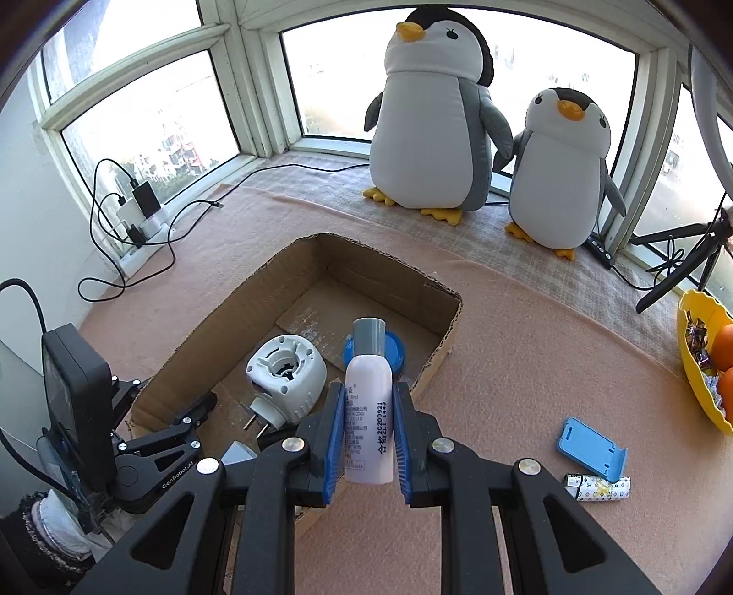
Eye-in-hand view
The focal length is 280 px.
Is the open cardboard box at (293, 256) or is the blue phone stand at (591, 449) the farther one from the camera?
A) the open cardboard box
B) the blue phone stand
A

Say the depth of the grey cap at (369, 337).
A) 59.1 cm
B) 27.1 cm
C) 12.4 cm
C

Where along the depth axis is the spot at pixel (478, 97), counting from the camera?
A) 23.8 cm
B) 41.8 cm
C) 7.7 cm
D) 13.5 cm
A

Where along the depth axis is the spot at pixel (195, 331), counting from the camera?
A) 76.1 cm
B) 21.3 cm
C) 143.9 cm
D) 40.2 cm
B

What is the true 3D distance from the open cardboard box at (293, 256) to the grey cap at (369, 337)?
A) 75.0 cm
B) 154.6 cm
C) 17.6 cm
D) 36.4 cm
C

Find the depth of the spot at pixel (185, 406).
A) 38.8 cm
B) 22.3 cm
B

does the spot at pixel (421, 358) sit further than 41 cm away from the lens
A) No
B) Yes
A

